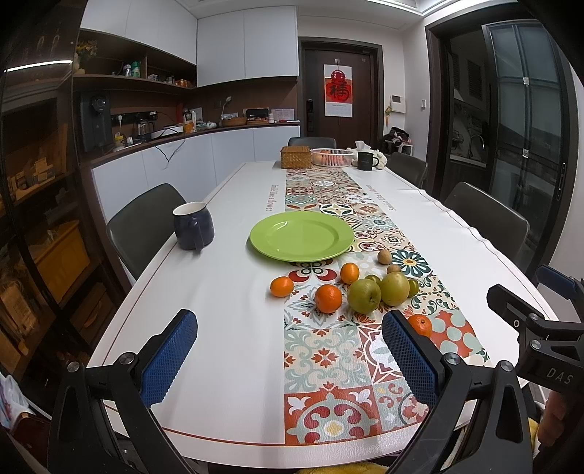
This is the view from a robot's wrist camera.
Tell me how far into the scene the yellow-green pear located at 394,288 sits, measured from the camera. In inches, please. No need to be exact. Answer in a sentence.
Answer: The depth of the yellow-green pear located at 394,288 is 12 inches.
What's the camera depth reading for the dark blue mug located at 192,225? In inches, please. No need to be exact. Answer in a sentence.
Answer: The distance from the camera to the dark blue mug located at 192,225 comes out to 16 inches.
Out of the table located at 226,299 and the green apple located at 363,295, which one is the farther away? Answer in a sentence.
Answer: Of the table located at 226,299 and the green apple located at 363,295, the one farther from the camera is the table.
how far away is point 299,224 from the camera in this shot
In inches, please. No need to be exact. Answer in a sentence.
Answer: Measured from the camera, point 299,224 is 21 inches away.
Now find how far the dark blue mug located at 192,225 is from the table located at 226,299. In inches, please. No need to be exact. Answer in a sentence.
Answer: distance from the table located at 226,299 to the dark blue mug located at 192,225 is roughly 7 inches
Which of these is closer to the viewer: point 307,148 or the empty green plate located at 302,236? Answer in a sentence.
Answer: Looking at point 307,148 and the empty green plate located at 302,236, what sits nearer the lens is the empty green plate located at 302,236.
